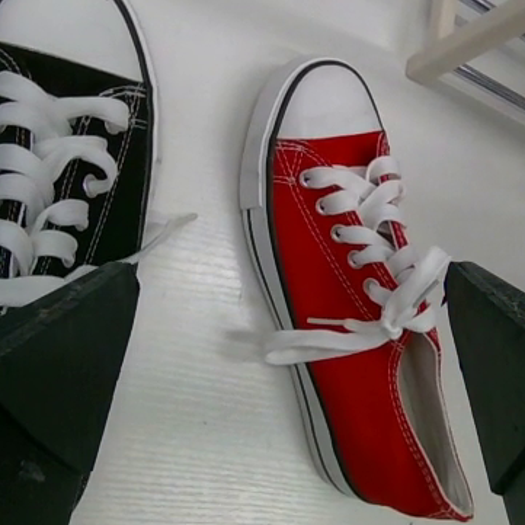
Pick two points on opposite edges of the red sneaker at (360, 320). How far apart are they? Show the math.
Actual size ≈ 23.7 cm
Edges: (314, 60), (393, 506)
Apparent size = √((393 − 314)² + (506 − 60)²) = 453 px
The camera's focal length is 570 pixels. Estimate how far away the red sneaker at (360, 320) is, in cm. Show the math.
Distance from the camera = focal length × actual size ÷ apparent size = 570 × 23.7 ÷ 453 = 29.8 cm
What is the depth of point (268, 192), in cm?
29.5
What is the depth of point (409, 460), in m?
0.283
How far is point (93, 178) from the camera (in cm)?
23.1
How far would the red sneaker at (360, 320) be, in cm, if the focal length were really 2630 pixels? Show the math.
Distance from the camera = focal length × actual size ÷ apparent size = 2630 × 23.7 ÷ 453 = 137.6 cm
